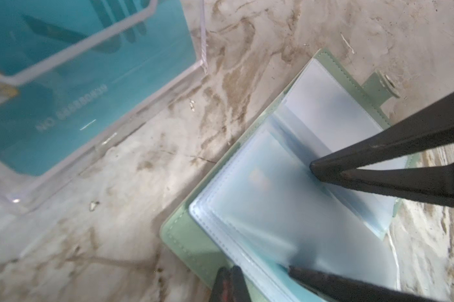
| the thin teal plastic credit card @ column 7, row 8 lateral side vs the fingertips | left |
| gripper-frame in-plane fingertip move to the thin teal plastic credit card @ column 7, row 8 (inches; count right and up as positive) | (-2.4, 3.7) |
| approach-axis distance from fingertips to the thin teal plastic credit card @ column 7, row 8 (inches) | 0.4 |
